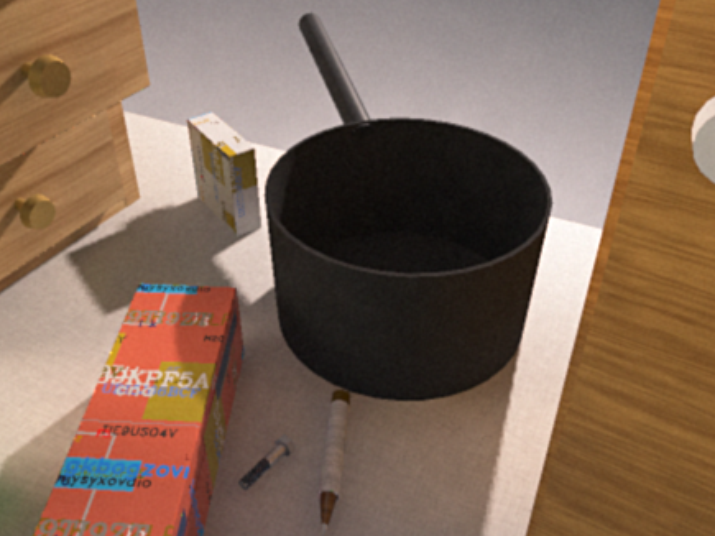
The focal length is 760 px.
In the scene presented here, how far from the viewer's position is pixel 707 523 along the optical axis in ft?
1.04

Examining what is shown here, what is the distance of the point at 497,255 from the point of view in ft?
2.07

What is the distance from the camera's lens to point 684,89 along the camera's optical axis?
8.87 inches

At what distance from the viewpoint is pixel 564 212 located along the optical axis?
5.848 feet

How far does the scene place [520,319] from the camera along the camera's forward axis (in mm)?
536

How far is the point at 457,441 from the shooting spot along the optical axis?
1.653ft

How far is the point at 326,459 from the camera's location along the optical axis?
47.7 cm

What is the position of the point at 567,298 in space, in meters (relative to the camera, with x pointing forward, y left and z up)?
(0.614, -0.169, -0.024)

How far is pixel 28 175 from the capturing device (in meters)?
0.58

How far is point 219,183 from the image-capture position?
2.165 feet
